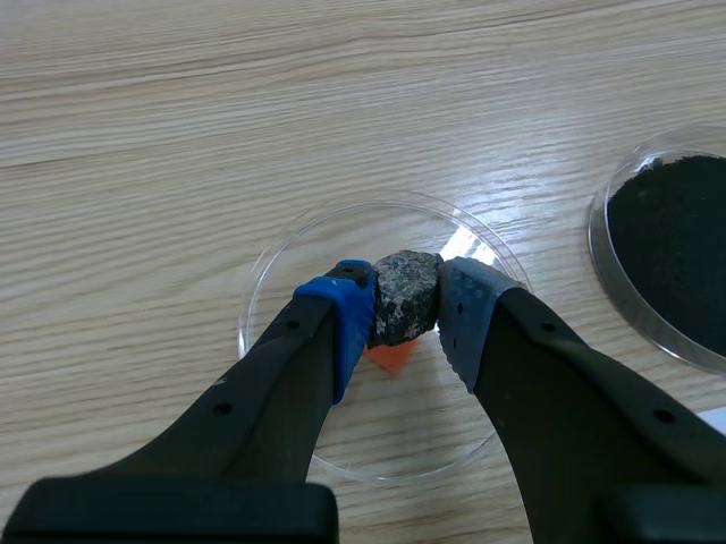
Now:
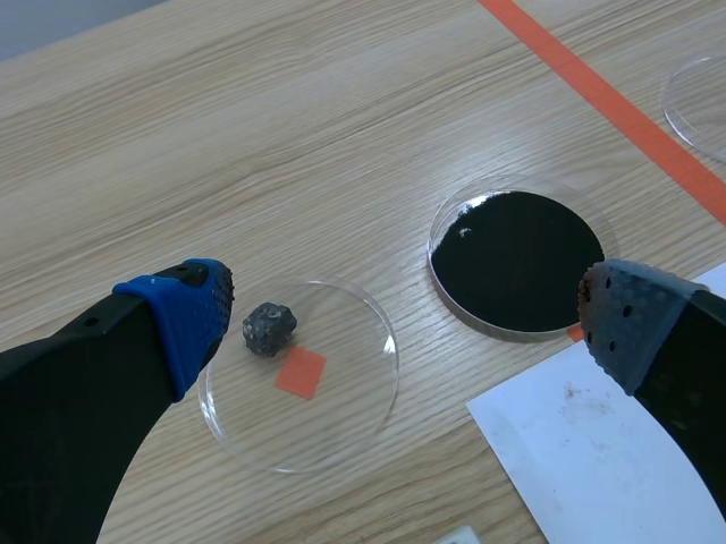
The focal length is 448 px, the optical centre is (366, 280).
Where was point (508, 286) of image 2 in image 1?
[701, 286]
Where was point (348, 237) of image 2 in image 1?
[481, 158]
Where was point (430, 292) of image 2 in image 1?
[583, 264]
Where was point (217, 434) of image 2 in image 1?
hidden
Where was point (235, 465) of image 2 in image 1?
hidden
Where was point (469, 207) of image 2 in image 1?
[657, 163]
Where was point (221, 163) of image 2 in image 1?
[322, 14]
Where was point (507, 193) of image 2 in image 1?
[714, 157]
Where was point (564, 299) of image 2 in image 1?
out of view
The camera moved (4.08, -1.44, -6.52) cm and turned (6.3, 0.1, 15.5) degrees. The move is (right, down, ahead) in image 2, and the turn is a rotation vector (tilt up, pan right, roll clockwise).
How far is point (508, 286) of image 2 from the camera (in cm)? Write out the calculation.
Match in image 1: (701, 286)
Lens distortion: small
Without the rotation = (701, 286) rotated by (-6.3, -0.1, -15.5) degrees = (695, 245)
Parallax in x = 695 - 508 = 187 px
Pixels from centre = 695 - 366 = 329 px
Depth = (focal length × move right - pixels from centre × move ahead) / parallax = (448 × 4.08 - 329 × (-6.52)) / 187 = (1827.84 - (-2145.08)) / 187 = 3972.92 / 187 = 21.2 cm
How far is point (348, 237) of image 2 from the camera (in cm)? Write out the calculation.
Match in image 1: (481, 158)
Lens distortion: small
Without the rotation = (481, 158) rotated by (-6.3, -0.1, -15.5) degrees = (448, 184)
Parallax in x = 448 - 348 = 100 px
Pixels from centre = 448 - 366 = 82 px
Depth = (focal length × move right - pixels from centre × move ahead) / parallax = (448 × 4.08 - 82 × (-6.52)) / 100 = (1827.84 - (-534.64)) / 100 = 2362.48 / 100 = 23.6 cm
